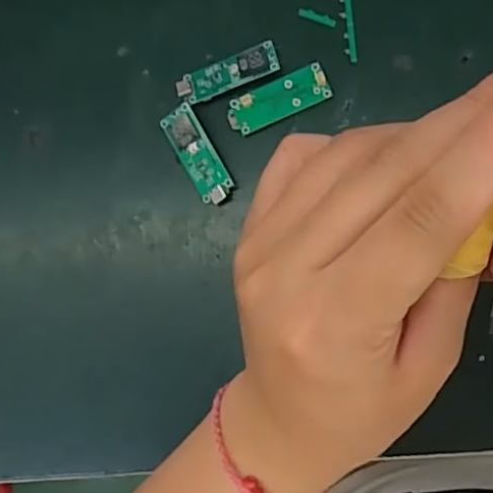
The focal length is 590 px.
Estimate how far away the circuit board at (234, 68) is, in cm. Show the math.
Endpoints: (177, 95), (276, 53)
Actual span ≈ 5.3 cm
Span in pixels = √((276 - 177)² + (95 - 53)²) = 108 px
Distance from the camera = focal length · actual span / span in pixels = 590 · 5.3 / 108 = 29.0 cm
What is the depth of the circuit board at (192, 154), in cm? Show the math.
Endpoints: (171, 111), (223, 200)
Actual span ≈ 5.1 cm
Span in pixels = √((223 - 171)² + (200 - 111)²) = 103 px
Distance from the camera = focal length · actual span / span in pixels = 590 · 5.1 / 103 = 29.2 cm
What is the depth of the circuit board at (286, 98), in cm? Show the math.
Endpoints: (228, 122), (326, 77)
Actual span ≈ 5.3 cm
Span in pixels = √((326 - 228)² + (122 - 77)²) = 108 px
Distance from the camera = focal length · actual span / span in pixels = 590 · 5.3 / 108 = 29.0 cm
